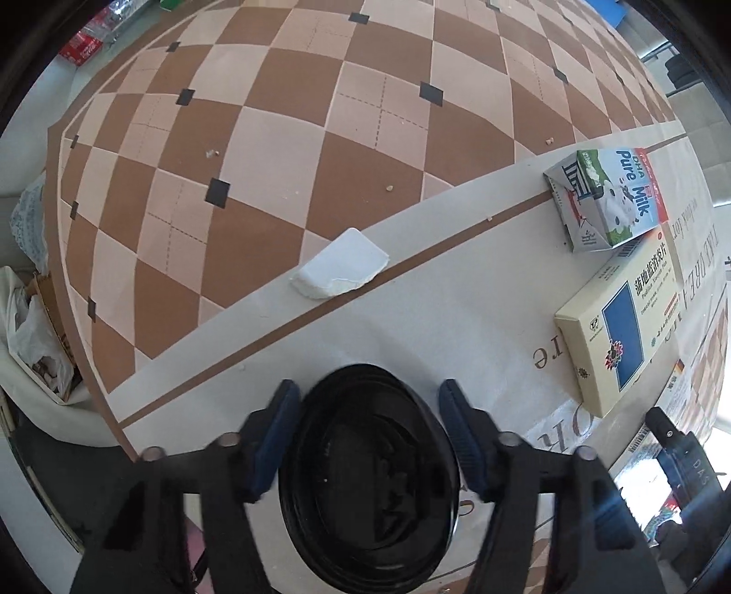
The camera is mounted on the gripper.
Question: What's the depth to pixel (385, 272), in m? Roughly is fine.
Answer: around 0.14 m

Question: Tell me the distance between pixel (401, 124) and pixel (414, 244). Give it in m. Roughly is fine.
Answer: around 0.07 m

Question: Work out how far the checkered tabletop located at (283, 137) is from the camera's viewpoint. Give it in m. Roughly is fine.
Answer: around 0.13 m

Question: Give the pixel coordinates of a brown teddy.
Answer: I can't find the brown teddy in this picture.

